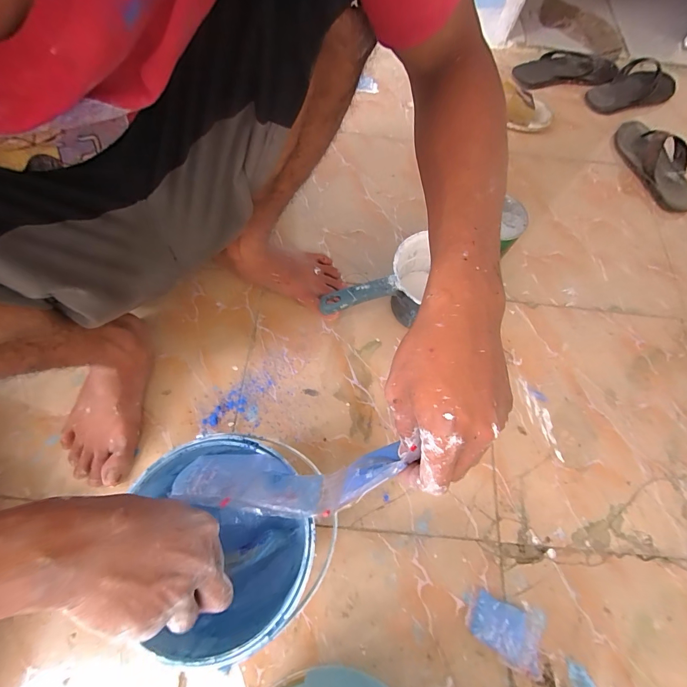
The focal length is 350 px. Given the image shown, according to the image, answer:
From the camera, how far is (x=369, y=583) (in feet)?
1.526

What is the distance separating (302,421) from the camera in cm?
54.2

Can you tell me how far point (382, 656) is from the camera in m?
0.438

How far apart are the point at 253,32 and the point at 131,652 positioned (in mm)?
661

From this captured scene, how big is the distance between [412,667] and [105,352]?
55.4 cm

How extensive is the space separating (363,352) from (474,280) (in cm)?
36.2

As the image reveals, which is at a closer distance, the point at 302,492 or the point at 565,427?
the point at 302,492

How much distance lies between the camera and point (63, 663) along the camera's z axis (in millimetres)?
420

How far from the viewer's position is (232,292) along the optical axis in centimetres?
62.2

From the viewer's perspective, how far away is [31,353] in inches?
12.58

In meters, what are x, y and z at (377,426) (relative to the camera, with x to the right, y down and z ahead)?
(0.055, 0.131, 0.551)

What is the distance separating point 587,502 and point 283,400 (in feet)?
1.593

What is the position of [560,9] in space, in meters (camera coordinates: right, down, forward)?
(0.664, -1.020, 1.063)

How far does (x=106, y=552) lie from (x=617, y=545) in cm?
63.4

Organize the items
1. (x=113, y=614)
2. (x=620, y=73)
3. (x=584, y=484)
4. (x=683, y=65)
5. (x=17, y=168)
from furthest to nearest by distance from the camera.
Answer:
(x=683, y=65), (x=620, y=73), (x=584, y=484), (x=17, y=168), (x=113, y=614)

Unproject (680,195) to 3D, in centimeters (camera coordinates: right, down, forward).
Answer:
(77.0, -33.8, 79.5)

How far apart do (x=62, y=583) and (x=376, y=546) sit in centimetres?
37.4

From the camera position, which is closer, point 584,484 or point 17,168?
point 17,168

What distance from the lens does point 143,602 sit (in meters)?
0.231

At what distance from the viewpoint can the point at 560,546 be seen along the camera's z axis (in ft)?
1.633

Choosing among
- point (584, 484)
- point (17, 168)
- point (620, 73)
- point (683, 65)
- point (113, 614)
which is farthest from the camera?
point (683, 65)

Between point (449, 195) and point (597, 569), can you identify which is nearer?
point (449, 195)

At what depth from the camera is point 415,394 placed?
0.237 m
